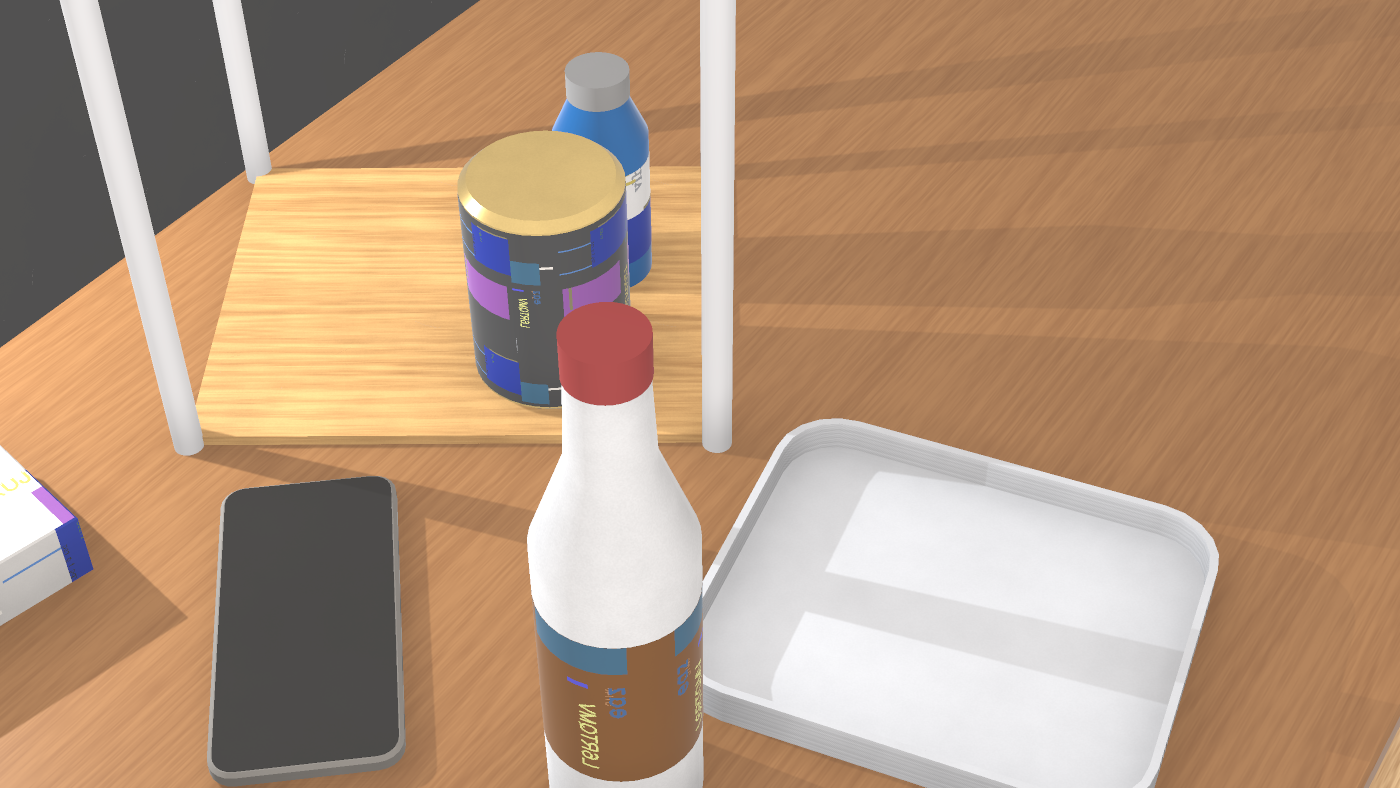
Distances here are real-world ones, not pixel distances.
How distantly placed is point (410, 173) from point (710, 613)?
34.4 cm

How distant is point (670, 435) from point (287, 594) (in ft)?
0.62

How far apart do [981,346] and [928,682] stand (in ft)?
0.70

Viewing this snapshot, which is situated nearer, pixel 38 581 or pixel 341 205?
pixel 38 581

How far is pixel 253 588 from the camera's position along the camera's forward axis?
842 millimetres

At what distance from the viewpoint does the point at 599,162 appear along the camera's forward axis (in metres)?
0.88

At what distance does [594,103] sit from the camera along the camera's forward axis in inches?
36.27

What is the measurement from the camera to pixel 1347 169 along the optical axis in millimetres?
1069

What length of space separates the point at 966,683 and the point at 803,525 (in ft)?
0.35

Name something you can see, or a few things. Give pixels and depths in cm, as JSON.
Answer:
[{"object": "bottle", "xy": [616, 574], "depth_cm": 65.9}, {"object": "phone", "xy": [307, 633], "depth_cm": 82.4}]

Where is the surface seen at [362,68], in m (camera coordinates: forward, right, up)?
(1.488, -0.251, 0.242)

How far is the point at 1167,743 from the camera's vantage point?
31.09 inches

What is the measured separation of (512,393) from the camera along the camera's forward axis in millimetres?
920

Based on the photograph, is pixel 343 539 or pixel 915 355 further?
pixel 915 355

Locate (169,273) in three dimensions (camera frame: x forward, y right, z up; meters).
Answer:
(1.009, -0.268, 0.061)

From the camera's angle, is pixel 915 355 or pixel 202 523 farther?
pixel 915 355

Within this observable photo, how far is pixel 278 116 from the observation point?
1.43 m

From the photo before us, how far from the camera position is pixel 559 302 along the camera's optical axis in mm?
878
